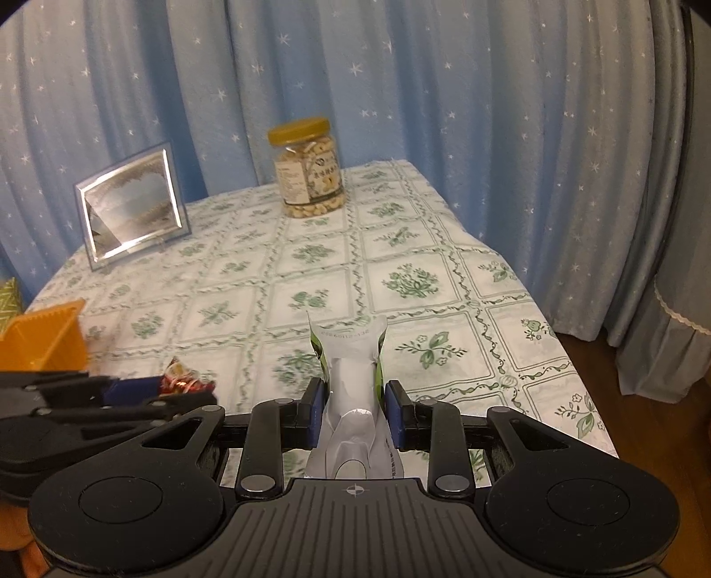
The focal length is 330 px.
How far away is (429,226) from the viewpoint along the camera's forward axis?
1.293ft

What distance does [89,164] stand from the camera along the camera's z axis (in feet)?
2.00

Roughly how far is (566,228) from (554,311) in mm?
353

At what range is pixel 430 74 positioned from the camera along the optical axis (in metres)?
0.62

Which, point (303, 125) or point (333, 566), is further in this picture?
point (303, 125)

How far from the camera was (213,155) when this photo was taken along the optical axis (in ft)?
2.07

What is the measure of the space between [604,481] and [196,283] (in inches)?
16.80

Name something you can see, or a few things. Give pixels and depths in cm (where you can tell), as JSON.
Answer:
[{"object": "yellow lid", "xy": [299, 132], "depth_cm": 41.4}, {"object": "table", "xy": [400, 249], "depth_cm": 36.6}, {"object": "orange bin", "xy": [42, 340]}]

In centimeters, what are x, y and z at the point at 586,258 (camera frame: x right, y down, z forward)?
(80.6, -17.0, 94.4)

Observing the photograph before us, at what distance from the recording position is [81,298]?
16.73 inches

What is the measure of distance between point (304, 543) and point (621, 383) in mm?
1398

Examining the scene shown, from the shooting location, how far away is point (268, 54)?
534 millimetres

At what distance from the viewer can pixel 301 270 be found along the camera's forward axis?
1.204 ft

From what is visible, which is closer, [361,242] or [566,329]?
[361,242]

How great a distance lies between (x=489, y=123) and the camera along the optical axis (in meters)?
0.68

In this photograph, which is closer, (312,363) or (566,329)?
(312,363)

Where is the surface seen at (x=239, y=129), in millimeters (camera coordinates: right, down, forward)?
(-249, -386, 615)

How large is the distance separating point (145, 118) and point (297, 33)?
0.41m
